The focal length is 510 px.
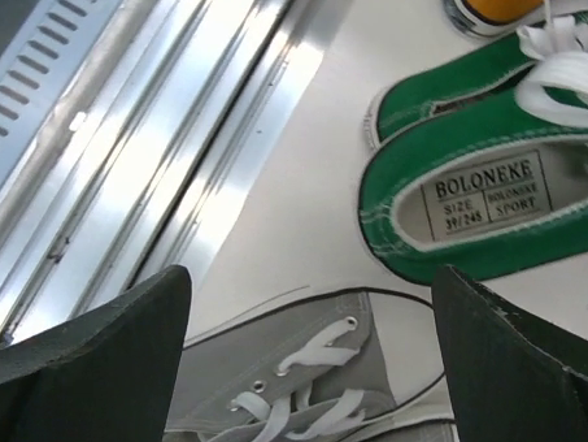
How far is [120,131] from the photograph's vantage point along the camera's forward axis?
1.059 ft

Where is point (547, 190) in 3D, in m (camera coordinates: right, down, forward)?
(0.090, -0.011, 0.175)

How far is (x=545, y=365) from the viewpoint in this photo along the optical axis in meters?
0.080

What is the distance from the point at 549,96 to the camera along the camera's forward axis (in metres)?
0.153

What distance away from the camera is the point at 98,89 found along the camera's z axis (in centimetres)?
32.1

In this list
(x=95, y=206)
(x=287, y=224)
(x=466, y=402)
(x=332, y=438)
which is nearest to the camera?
(x=466, y=402)

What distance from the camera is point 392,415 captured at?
1.016 feet

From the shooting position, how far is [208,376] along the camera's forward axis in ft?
0.914

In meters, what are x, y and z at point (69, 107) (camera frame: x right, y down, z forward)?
(-0.137, -0.070, 0.316)

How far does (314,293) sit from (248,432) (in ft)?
0.311

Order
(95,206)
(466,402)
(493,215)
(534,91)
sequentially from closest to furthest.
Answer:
1. (466,402)
2. (534,91)
3. (493,215)
4. (95,206)

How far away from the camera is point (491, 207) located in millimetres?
180

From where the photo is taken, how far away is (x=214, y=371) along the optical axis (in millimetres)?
280

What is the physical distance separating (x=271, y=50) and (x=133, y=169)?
124mm

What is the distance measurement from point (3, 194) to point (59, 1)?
0.406 feet

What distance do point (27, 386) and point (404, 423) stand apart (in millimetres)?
286

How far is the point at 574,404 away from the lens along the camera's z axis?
6.7cm

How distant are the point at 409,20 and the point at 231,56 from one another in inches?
5.42

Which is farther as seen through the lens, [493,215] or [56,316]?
[56,316]

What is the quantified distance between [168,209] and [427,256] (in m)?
0.192

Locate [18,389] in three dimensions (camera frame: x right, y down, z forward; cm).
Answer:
(-3.7, 2.2, 6.9)

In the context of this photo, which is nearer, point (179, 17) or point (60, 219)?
point (60, 219)

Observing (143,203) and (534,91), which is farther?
(143,203)
